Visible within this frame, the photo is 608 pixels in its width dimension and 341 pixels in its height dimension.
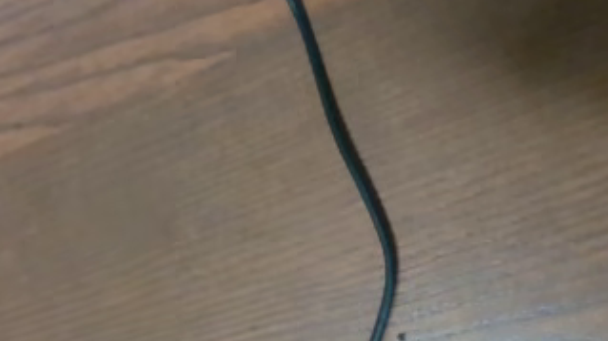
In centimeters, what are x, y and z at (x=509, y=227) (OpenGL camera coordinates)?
(8.6, -2.4, -25.0)

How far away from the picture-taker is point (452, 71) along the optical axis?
0.267 m

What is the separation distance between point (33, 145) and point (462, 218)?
0.763 feet

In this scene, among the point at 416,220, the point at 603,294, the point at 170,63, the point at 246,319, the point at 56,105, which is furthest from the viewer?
the point at 56,105

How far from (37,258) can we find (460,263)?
22.5 cm

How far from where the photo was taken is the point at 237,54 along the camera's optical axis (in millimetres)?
312

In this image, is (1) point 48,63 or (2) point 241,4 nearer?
(2) point 241,4

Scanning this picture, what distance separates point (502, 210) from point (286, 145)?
105 mm

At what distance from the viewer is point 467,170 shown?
0.260 m

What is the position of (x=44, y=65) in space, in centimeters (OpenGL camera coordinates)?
(-13.4, 5.4, -35.9)

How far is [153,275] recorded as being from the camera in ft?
1.049

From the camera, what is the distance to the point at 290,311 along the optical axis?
0.288 metres

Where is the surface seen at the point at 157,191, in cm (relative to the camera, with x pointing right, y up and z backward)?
(-7.1, -1.1, -32.3)

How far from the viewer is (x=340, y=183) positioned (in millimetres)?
283

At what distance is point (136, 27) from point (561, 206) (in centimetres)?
22.8

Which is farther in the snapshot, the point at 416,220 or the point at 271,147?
the point at 271,147

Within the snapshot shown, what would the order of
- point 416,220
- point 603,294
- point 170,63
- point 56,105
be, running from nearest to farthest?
point 603,294
point 416,220
point 170,63
point 56,105

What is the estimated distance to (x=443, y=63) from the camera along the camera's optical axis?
0.269m

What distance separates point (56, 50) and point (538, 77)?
0.250m

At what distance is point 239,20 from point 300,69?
1.62 inches

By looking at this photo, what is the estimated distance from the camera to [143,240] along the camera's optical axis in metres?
0.324

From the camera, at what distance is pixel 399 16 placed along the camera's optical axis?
0.916 ft
